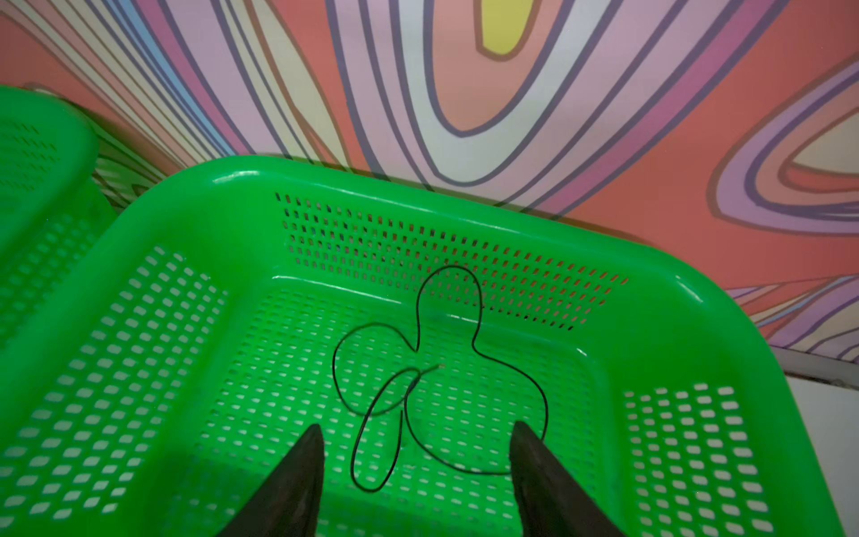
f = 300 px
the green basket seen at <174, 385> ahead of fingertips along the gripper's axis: 9 cm
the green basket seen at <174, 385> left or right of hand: left
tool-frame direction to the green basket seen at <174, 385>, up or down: down
